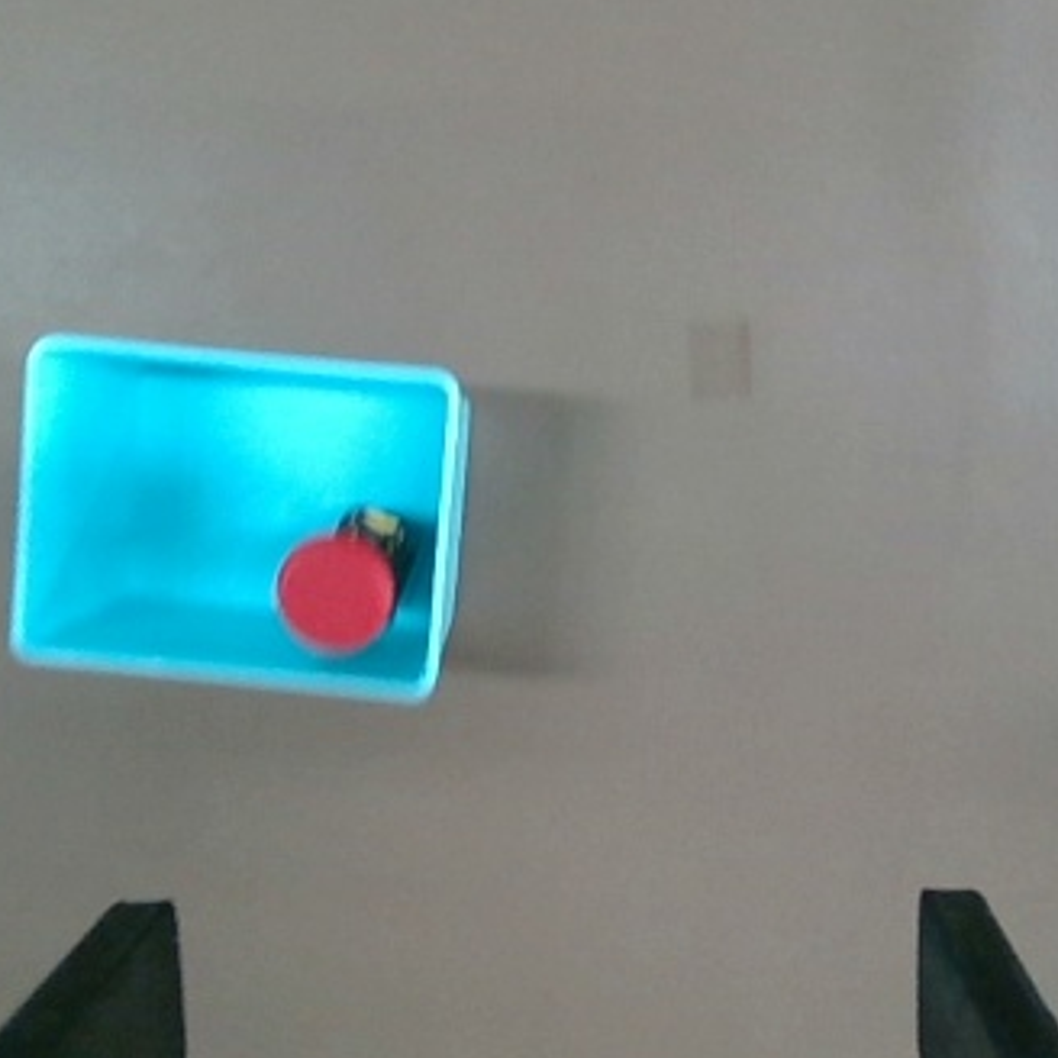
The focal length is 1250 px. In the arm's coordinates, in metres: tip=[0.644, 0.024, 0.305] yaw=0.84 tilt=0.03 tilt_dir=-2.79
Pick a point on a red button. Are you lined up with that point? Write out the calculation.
Red button: at (337, 585)
Going straight down, the gripper lands at: (634, 554)
Error right in the picture: about -0.093 m
Error up in the picture: about 0.004 m
Picture right, in the arm's axes = (cos(yaw), sin(yaw)) = (cos(0.84), sin(0.84)) = (0.667, 0.745)
Picture up, in the arm's axes = (-sin(yaw), cos(yaw)) = (-0.745, 0.667)
Move = error right * picture right + error up * picture up = -0.093 * (0.667, 0.745) + 0.004 * (-0.745, 0.667) = (-0.065, -0.067) m
Goal = tip + move = (0.644, 0.024) + (-0.065, -0.067) = (0.579, -0.043) m
Distance to move = sqrt((-0.065)^2 + (-0.067)^2) = 0.093 m
Lined up (within 0.02 m)? 0.093 >= 0.02, so no
